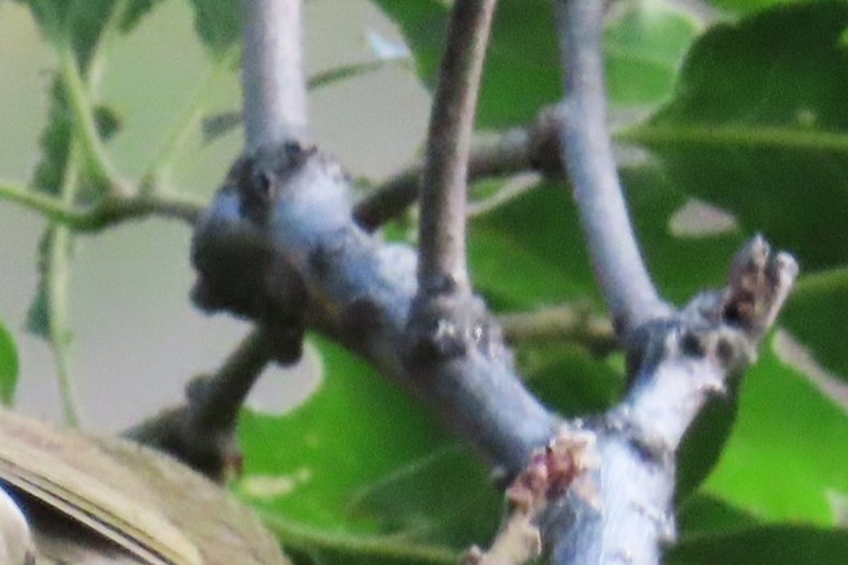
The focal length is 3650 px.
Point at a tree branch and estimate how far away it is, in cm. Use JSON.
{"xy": [352, 295], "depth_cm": 35.3}
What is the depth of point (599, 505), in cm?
31.2
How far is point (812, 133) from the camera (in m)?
0.39
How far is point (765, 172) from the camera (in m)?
0.39
